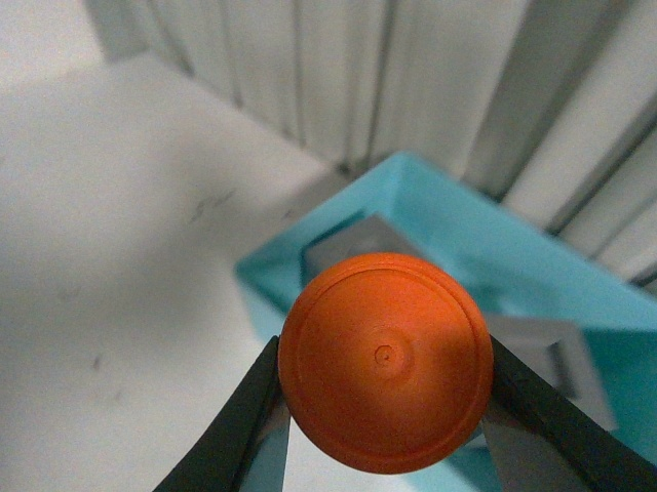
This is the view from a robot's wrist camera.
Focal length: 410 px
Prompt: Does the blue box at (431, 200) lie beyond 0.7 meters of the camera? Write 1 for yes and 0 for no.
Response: 0

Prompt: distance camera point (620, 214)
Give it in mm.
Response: Maybe 337 millimeters.

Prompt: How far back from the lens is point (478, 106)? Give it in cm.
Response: Close to 37.2 centimeters.

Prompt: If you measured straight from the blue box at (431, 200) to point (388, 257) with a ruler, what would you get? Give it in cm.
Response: Around 37.1 centimeters, point to point.

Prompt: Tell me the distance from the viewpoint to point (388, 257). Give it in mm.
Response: Looks like 89 millimeters.

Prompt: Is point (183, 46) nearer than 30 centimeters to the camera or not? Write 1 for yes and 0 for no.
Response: 0

